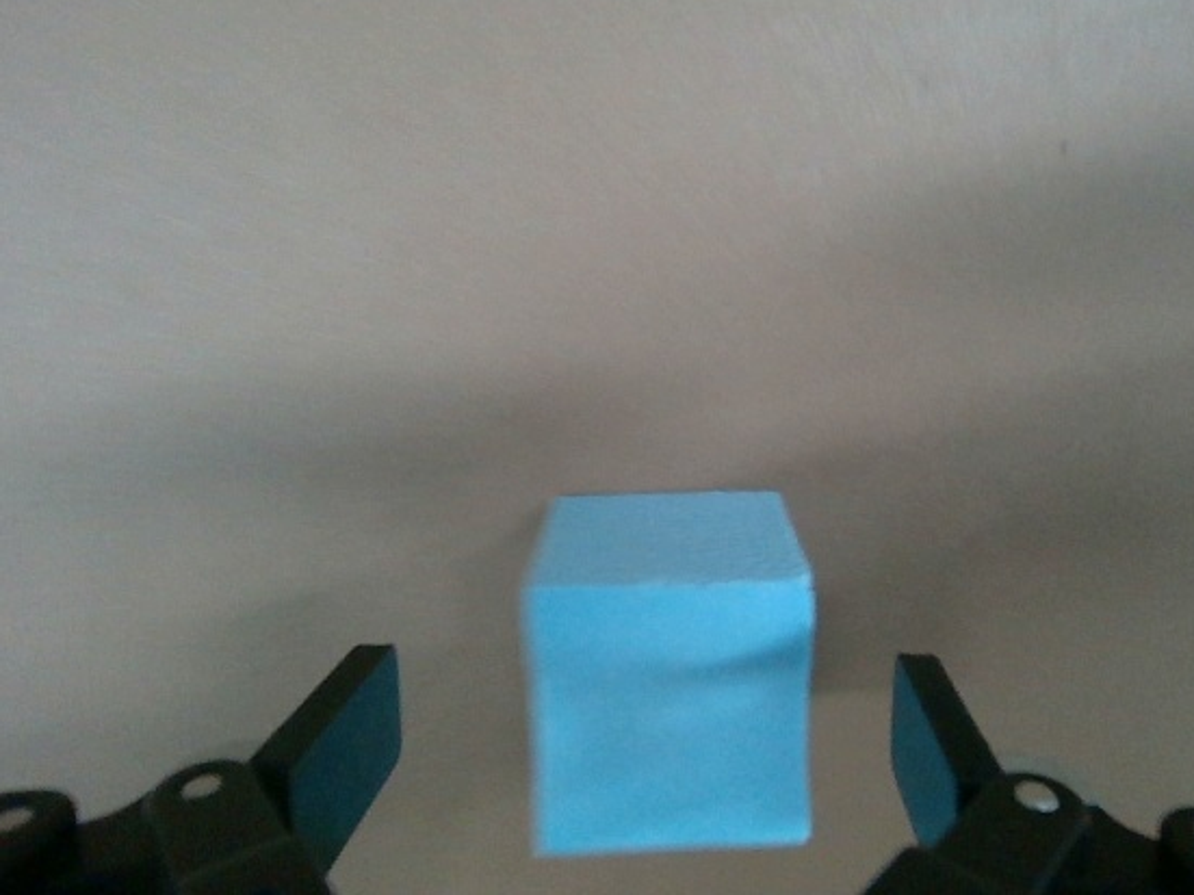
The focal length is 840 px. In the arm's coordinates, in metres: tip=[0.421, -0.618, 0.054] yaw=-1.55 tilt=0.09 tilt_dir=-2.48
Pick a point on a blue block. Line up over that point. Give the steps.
Blue block: at (666, 703)
Going straight down, the gripper lands at: (647, 701)
Gap right in the image ≈ 0.003 m
Gap up in the image ≈ 0.005 m
Image right, in the arm's axes = (cos(yaw), sin(yaw)) = (cos(-1.55), sin(-1.55)) = (0.021, -1.000)
Image up, in the arm's axes = (-sin(yaw), cos(yaw)) = (1.000, 0.021)
Move = gap right × image right + gap up × image up = 0.003 × (0.021, -1.000) + 0.005 × (1.000, 0.021) = (0.005, -0.003) m
Goal = tip + move = (0.421, -0.618) + (0.005, -0.003) = (0.426, -0.621) m
Length of the move = √(0.005² + (-0.003)²) = 0.006 m
Lined up before the move (within 0.02 m)? 0.006 < 0.02, so yes
